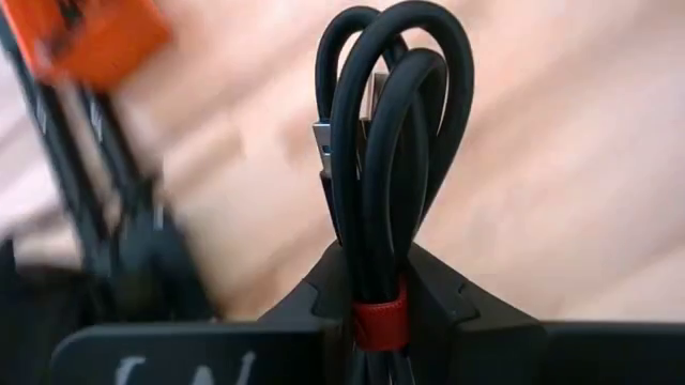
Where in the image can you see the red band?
(380, 322)

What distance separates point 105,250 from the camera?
291 mm

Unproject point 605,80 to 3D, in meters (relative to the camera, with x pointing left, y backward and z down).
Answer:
(-0.179, -0.236, -0.079)

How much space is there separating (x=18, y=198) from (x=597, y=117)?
0.53 m

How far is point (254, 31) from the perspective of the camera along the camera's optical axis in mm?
319

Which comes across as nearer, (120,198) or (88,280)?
(88,280)

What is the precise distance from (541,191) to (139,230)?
313mm

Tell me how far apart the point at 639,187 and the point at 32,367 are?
35.6cm

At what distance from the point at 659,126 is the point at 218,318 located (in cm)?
34.5

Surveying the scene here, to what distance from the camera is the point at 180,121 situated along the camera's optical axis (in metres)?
0.33

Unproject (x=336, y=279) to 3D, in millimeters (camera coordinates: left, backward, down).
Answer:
(2, -76, 18)

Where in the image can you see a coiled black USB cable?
[385, 139]

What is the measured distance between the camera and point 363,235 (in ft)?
0.26

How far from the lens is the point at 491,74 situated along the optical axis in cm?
25.7

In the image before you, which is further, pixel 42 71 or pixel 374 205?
pixel 42 71

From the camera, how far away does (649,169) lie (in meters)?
0.22

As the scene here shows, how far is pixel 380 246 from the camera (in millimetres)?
80

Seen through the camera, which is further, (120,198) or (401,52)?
(120,198)

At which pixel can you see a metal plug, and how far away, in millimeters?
[324,144], 84 millimeters

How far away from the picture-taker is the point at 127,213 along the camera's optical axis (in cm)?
30.2
